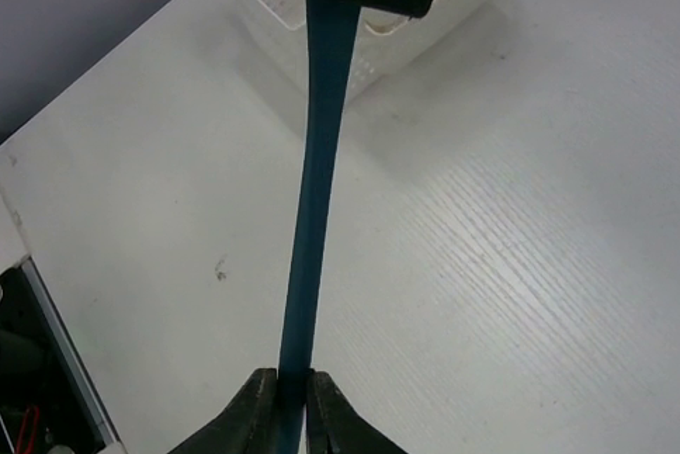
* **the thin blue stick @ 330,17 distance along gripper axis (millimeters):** 35
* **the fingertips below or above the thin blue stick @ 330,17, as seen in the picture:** below
